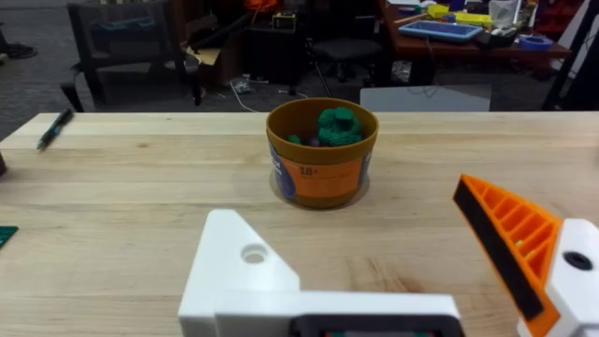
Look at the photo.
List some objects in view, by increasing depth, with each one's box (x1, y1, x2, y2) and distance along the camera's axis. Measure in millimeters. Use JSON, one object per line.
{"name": "brown plastic tub", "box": [267, 98, 378, 209], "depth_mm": 401}
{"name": "wooden desk", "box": [0, 112, 599, 337], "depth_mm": 428}
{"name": "green toy", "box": [318, 107, 362, 147], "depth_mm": 437}
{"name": "black pen", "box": [37, 109, 74, 151], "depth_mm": 643}
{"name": "blue tape roll", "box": [519, 37, 553, 51], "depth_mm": 1355}
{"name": "wooden desk", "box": [377, 0, 570, 85], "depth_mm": 1417}
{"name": "blue tray", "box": [398, 21, 482, 43], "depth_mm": 1478}
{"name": "black office chair", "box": [61, 0, 201, 111], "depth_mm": 1624}
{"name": "black office chair", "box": [307, 0, 383, 96], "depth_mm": 2776}
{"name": "cardboard box", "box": [186, 30, 246, 86], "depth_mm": 3074}

